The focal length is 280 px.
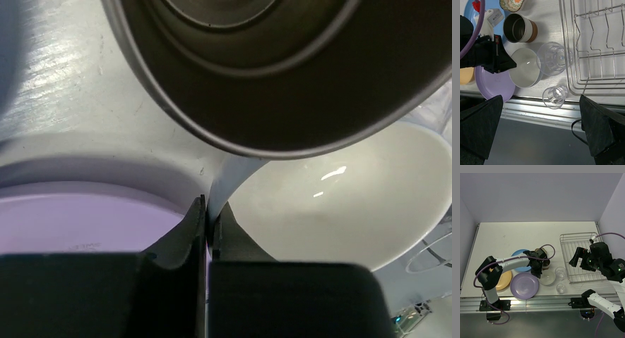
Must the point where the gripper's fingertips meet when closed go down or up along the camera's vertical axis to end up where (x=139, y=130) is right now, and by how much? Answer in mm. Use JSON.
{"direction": "up", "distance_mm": 39}

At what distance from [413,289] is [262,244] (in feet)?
1.786

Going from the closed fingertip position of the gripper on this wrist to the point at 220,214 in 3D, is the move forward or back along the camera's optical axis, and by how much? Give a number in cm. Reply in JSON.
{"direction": "back", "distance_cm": 3.3}

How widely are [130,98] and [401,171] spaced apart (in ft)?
0.476

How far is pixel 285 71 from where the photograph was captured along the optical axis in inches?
3.69

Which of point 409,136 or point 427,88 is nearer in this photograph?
point 427,88

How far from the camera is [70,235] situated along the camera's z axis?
182mm

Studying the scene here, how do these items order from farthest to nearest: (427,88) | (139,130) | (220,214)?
(139,130)
(220,214)
(427,88)

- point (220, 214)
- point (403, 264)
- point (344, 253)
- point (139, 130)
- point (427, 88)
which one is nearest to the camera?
point (427, 88)

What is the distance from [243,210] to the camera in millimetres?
161

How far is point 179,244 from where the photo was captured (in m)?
0.085

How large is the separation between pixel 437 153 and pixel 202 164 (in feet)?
0.395

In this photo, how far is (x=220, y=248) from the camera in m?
0.082

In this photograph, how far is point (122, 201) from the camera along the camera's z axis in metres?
0.148

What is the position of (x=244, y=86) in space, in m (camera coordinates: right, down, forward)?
(0.006, -0.027, 0.087)

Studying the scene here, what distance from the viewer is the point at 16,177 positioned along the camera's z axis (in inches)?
5.73

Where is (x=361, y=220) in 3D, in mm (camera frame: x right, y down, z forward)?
(84, 31, 170)

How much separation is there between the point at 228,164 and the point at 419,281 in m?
0.567

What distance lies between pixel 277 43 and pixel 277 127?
52 millimetres

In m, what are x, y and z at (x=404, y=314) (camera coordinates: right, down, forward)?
(0.428, 0.344, 0.653)

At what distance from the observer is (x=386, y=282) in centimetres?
45.6

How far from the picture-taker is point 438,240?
0.379 metres

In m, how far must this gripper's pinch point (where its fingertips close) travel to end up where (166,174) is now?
0.041

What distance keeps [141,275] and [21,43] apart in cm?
11.7

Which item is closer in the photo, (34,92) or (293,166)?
(34,92)

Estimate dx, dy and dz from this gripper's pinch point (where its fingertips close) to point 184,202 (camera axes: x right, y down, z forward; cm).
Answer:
(-2.2, 0.4, 4.4)
